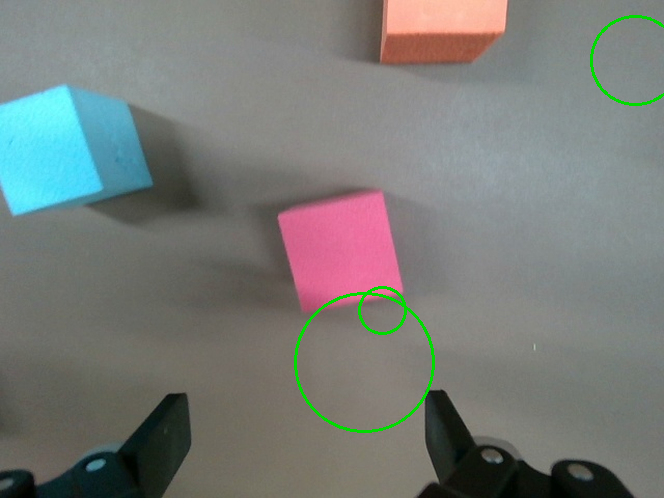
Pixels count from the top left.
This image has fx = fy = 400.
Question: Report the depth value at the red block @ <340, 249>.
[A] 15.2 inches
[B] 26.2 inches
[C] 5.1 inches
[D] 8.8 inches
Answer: [D]

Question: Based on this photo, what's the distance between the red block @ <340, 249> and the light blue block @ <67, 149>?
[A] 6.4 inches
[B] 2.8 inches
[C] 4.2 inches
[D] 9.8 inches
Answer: [A]

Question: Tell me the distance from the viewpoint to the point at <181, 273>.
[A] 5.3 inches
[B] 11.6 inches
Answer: [B]

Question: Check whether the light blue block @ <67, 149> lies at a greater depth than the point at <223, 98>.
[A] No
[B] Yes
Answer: [A]

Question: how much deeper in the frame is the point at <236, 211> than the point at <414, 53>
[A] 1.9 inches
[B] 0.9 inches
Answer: [A]

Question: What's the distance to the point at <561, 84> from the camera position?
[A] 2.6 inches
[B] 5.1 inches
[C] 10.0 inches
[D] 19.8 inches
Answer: [C]

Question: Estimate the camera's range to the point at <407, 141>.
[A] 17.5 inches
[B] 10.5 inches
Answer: [B]

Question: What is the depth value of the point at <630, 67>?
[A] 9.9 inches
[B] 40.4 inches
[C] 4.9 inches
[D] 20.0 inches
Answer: [A]

